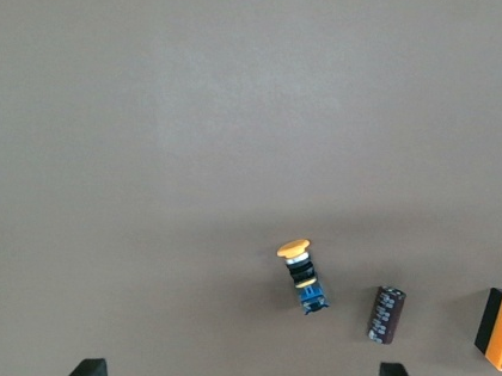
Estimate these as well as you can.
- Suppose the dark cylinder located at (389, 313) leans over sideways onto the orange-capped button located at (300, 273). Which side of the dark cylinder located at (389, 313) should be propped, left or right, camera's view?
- left
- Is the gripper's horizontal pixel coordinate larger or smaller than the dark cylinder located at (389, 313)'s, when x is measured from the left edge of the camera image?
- smaller
